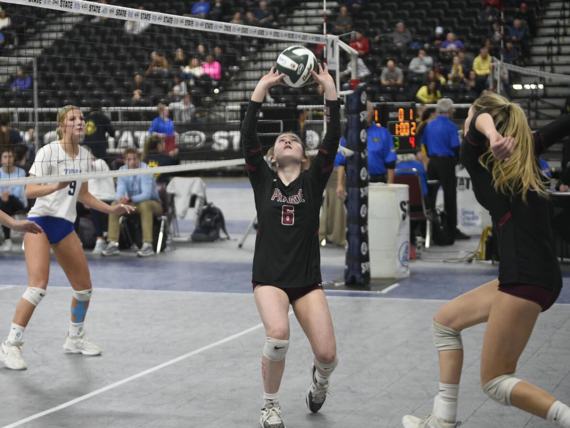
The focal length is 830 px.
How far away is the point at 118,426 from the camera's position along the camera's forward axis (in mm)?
4770

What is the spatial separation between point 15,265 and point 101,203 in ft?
17.4

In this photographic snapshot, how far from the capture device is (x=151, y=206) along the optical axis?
1228cm

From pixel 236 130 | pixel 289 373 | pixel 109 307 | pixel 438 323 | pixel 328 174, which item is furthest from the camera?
pixel 236 130

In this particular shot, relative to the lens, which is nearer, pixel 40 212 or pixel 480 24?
pixel 40 212

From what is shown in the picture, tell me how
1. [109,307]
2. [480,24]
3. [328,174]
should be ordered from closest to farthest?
[328,174], [109,307], [480,24]

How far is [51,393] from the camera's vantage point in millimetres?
5460

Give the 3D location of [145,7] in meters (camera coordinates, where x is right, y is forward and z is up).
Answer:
(-4.41, 26.27, 6.52)

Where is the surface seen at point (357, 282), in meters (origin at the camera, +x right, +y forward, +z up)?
(0.80, 9.21, -0.76)

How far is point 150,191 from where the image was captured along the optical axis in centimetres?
1234

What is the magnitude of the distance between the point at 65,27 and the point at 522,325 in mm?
21641

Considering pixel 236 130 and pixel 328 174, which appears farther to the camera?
pixel 236 130

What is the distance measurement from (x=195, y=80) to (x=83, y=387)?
549 centimetres

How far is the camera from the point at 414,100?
19322 millimetres

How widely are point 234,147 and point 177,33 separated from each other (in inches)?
117

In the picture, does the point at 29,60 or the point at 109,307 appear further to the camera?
the point at 29,60

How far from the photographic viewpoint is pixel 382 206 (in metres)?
9.50

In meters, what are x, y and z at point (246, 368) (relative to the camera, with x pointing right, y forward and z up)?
(-0.28, 6.00, -1.12)

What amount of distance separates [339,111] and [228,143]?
425 inches

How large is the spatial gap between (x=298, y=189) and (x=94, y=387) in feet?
6.65

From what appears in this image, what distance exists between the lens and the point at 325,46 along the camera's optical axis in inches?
341

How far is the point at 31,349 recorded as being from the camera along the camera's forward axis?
22.0 feet

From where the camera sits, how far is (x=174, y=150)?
34.5 feet
